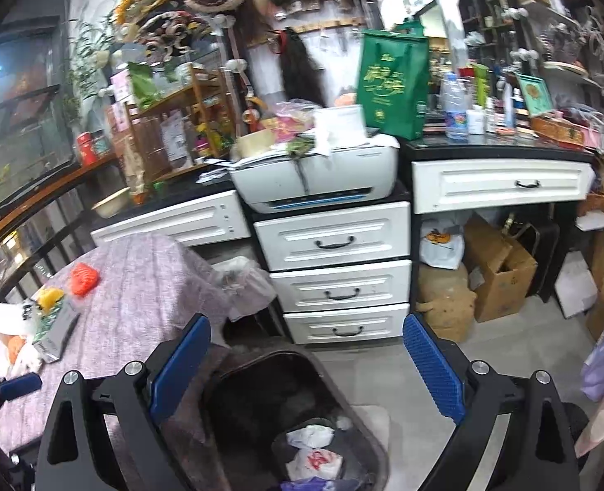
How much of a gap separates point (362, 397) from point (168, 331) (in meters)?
0.743

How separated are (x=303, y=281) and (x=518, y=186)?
2.400 feet

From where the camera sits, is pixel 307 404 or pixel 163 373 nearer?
pixel 163 373

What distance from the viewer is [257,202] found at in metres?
0.657

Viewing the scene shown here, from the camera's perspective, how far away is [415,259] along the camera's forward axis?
2.325 ft

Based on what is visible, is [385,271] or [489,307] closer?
[385,271]

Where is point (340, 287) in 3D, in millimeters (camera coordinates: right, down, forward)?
(118, 130, 774)

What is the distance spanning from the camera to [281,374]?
414 mm

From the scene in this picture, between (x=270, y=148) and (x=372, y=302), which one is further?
(x=372, y=302)

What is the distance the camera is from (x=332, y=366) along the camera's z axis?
2.925 feet

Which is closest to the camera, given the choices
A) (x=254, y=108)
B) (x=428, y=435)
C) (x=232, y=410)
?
(x=232, y=410)

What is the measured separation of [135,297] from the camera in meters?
0.325

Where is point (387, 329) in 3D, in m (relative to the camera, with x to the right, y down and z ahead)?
(0.306, 0.302, 0.844)

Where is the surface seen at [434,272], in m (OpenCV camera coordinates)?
(0.493, 0.100, 0.851)

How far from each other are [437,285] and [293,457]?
722 millimetres

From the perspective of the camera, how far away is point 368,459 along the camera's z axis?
0.272 m

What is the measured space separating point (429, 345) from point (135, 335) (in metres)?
0.314

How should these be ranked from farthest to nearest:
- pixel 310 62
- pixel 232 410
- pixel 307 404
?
1. pixel 310 62
2. pixel 307 404
3. pixel 232 410

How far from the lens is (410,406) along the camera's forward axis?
66.0 centimetres

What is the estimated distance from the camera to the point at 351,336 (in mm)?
875

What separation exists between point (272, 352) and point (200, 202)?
479 millimetres

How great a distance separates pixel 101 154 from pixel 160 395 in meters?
1.366

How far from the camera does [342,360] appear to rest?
90.1 centimetres
